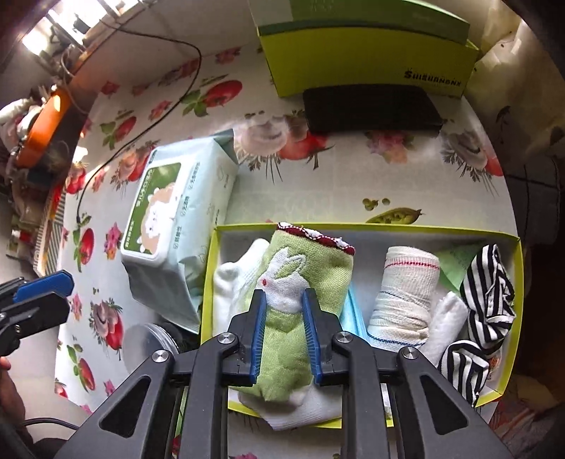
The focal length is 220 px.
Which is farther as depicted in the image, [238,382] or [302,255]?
[302,255]

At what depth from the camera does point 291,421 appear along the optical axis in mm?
105

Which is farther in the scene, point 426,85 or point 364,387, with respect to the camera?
point 426,85

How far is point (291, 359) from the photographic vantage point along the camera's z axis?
0.107 m

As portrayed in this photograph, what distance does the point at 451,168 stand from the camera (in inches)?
6.64

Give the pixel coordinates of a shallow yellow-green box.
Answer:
(371, 227)

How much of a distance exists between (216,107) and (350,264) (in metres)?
0.281

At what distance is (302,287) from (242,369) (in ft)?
0.205

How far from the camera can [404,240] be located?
5.75 inches

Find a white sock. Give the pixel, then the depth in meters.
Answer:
(232, 278), 0.156 meters

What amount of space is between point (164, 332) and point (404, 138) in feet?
0.966

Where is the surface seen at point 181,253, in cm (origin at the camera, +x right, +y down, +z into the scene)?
(-7.3, 1.0, 14.6)

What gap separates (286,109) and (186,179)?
0.513 ft

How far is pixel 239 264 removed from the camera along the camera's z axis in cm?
15.1

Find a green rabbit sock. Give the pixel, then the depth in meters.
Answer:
(317, 268), 0.122 meters

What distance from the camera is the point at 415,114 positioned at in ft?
0.597

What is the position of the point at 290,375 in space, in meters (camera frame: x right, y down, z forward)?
(0.004, 0.075, 0.104)

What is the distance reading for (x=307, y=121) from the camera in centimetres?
21.1

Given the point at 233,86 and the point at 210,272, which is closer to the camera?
the point at 210,272

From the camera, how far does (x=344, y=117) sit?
0.200 meters
